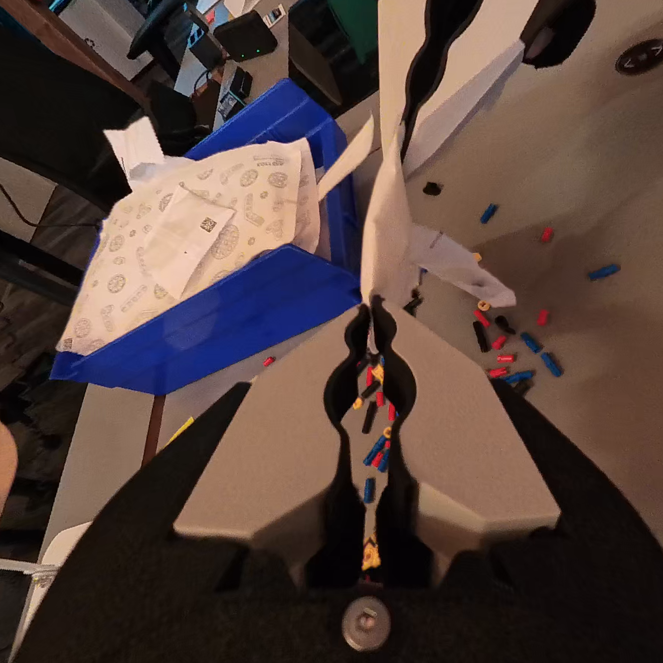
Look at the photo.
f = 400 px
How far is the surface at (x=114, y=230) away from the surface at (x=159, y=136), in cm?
24.1 cm

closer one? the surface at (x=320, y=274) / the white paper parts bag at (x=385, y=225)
the white paper parts bag at (x=385, y=225)

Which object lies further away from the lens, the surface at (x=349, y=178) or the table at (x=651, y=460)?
the surface at (x=349, y=178)

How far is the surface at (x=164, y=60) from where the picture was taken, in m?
1.285 m

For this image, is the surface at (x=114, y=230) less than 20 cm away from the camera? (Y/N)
N

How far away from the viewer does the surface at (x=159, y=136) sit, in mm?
603 mm

